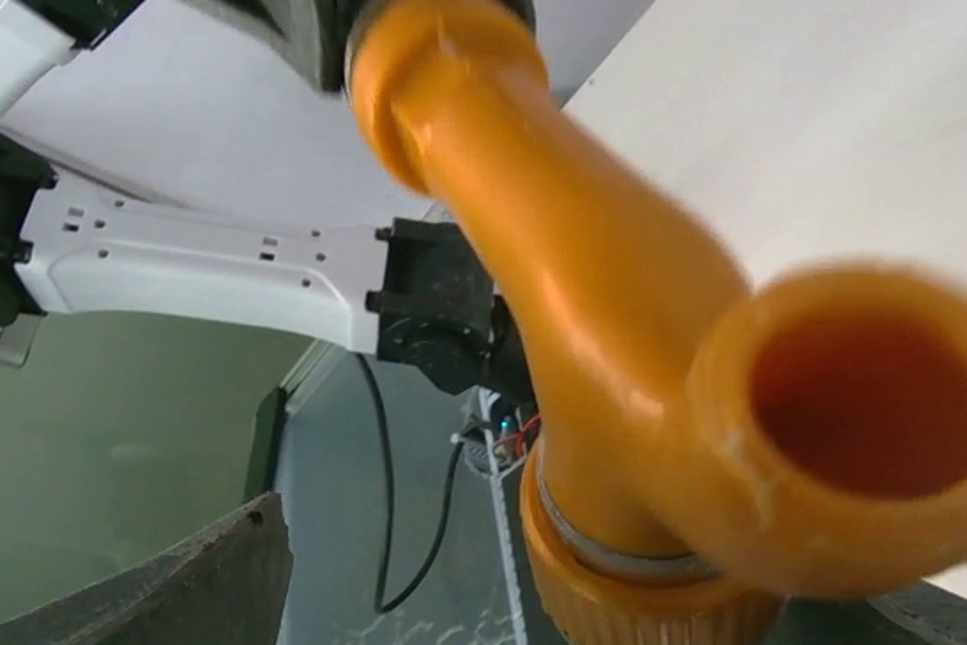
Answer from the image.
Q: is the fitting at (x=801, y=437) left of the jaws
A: nope
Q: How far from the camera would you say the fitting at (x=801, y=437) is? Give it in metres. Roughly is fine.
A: 0.06 meters
